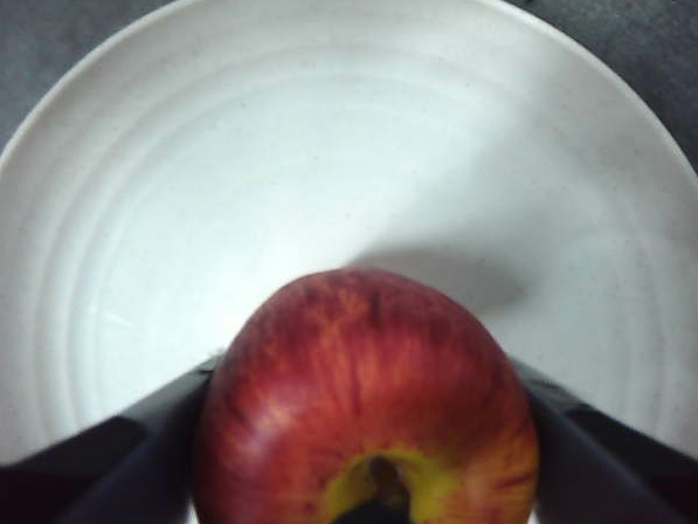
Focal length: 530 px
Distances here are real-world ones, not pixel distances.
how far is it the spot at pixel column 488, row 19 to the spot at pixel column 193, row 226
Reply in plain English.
Straight-line distance, the spot at pixel column 488, row 19 to the spot at pixel column 193, row 226: 92 millimeters.
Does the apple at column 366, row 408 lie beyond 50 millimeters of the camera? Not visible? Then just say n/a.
yes
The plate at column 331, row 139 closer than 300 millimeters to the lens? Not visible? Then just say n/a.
yes
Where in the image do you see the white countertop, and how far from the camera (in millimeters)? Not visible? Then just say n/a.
n/a
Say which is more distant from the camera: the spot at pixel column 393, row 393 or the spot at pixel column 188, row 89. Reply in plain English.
When the spot at pixel column 393, row 393 and the spot at pixel column 188, row 89 are compared by camera distance, the farther is the spot at pixel column 188, row 89.
